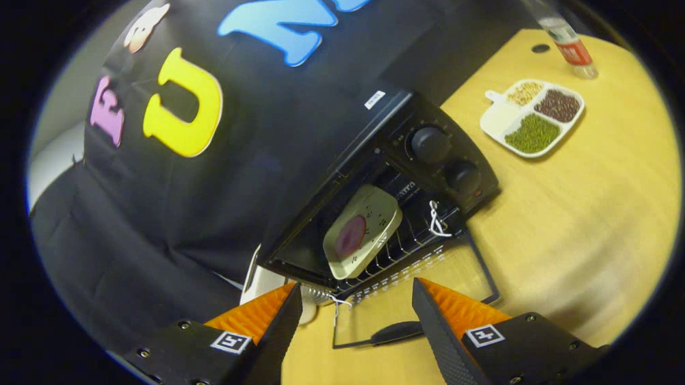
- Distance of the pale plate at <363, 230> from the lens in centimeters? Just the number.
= 28.3
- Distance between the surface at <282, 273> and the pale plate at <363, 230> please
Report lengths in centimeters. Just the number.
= 13.5
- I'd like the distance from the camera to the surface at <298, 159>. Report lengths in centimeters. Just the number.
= 50.2
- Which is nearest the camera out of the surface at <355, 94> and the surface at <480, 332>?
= surface at <480, 332>
